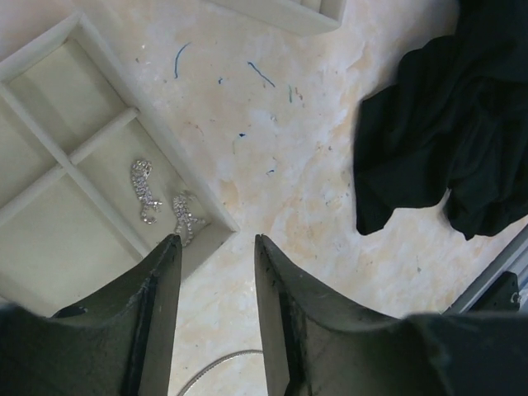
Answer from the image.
Q: Is a leftward sweep from the image centre the one that risks meeting the beige compartment tray at column 1, row 220? Format: JSON
A: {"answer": "yes"}
Q: Would the horizontal pixel coordinate of the centre be smaller than that of the black cloth at column 457, row 128? Format: JSON
A: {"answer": "yes"}
